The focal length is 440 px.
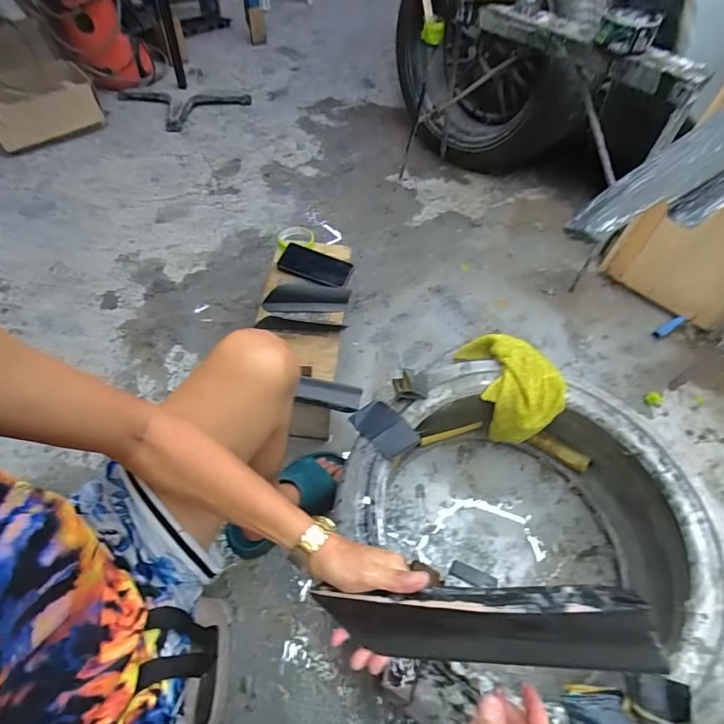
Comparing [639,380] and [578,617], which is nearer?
[578,617]

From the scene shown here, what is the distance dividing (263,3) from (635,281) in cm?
200.6

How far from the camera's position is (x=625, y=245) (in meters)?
1.207

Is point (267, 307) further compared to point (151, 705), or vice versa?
point (267, 307)

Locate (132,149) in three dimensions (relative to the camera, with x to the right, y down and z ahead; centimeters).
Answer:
(-78.6, -72.8, 149.3)

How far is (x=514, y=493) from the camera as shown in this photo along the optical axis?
0.912 m

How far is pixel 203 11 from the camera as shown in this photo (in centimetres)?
202.2

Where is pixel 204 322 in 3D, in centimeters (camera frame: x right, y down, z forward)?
(-39.9, -9.9, 110.5)

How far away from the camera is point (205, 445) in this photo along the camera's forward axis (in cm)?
44.2

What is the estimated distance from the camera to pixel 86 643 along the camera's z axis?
38.5 centimetres

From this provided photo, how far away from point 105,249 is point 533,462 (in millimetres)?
1236

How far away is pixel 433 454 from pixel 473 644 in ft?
1.940

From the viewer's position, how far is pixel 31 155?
137.2cm

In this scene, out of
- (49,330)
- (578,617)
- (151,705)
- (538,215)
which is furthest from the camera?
(538,215)

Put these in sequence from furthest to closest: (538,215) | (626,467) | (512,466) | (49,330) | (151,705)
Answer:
(538,215), (49,330), (512,466), (626,467), (151,705)

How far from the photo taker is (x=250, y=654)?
0.717m

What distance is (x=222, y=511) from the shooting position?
1.474 feet

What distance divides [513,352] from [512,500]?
12.30 inches

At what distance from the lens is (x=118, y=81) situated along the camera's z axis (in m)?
1.618

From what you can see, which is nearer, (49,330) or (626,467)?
(626,467)

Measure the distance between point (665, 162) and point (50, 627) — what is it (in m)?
0.880

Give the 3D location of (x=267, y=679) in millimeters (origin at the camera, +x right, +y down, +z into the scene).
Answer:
(-151, 507, 698)

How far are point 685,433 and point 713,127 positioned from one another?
2.193 ft
